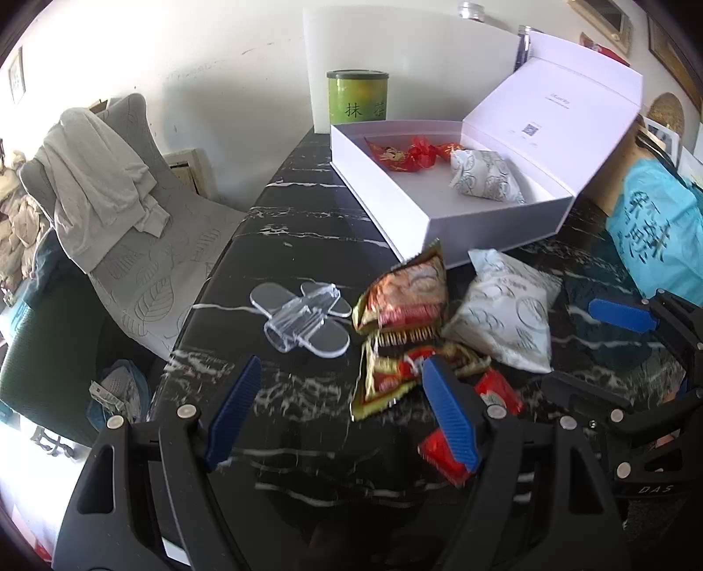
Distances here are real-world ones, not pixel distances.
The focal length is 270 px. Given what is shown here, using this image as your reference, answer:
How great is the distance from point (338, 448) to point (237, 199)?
85.6 cm

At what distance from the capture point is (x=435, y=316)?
0.141 metres

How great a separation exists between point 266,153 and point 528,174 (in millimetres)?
662

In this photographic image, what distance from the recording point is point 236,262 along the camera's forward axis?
22.8 cm

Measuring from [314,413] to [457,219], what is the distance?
0.516 ft

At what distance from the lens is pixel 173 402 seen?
0.144m

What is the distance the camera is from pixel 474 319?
0.469 feet

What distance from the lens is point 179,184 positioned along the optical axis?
0.672 m

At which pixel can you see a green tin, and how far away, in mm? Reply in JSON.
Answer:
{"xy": [357, 99], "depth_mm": 289}

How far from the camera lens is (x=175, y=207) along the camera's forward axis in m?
0.657

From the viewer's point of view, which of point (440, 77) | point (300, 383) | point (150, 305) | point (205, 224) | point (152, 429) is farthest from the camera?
point (205, 224)

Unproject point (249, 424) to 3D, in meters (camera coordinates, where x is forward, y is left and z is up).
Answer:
(0.140, 0.057, -0.086)

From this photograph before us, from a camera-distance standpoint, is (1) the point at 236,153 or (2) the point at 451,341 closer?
(2) the point at 451,341

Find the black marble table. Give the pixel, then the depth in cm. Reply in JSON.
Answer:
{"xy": [308, 229], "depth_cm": 25.3}

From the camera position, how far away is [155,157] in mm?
586

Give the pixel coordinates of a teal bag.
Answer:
(659, 229)

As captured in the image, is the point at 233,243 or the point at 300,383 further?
the point at 233,243

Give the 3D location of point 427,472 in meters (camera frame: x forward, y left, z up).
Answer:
(0.119, -0.047, -0.108)

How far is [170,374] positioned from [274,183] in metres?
0.250

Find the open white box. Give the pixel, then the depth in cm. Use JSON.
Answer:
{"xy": [396, 211], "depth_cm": 20.7}

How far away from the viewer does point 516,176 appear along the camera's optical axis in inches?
11.23
